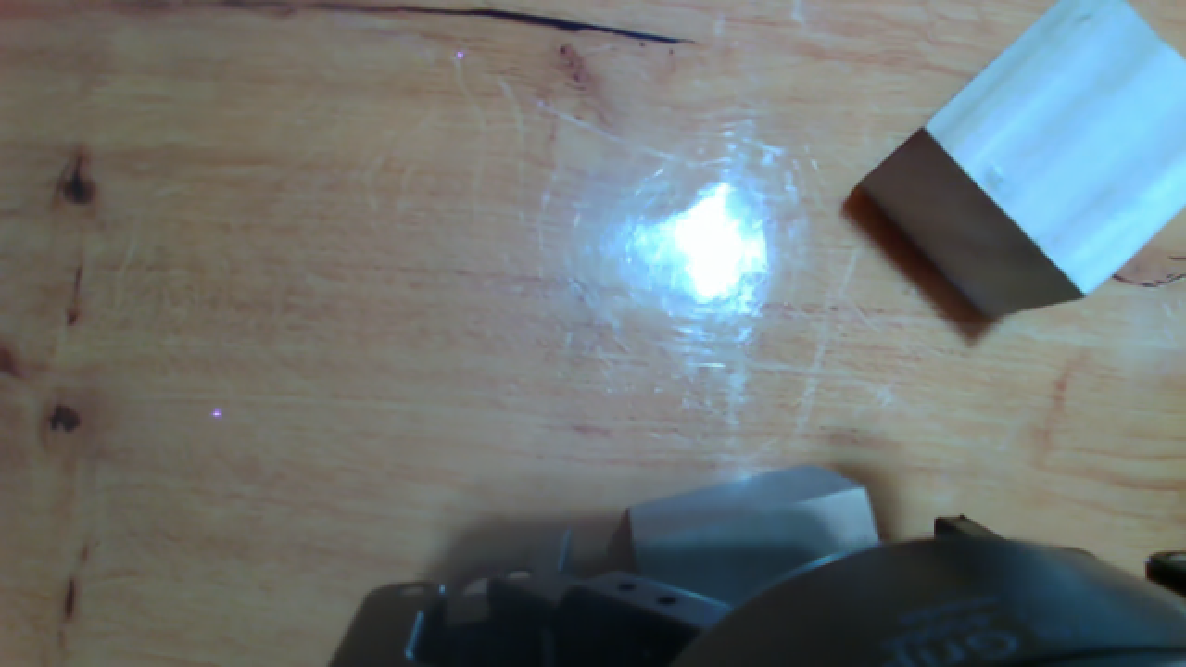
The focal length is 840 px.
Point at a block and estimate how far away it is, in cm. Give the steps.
Location: (1031, 188)
Opposite edges: (978, 75), (1137, 249)
Span in the image = sqrt((1137 - 978)**2 + (249 - 75)**2) = 236 px
Real span ~ 5.8 cm
Distance from the camera = focal length * real span / span in the image = 840 * 5.8 / 236 = 20.6 cm
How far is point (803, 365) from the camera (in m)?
0.263
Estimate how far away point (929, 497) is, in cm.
26.1
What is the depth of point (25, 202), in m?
0.264
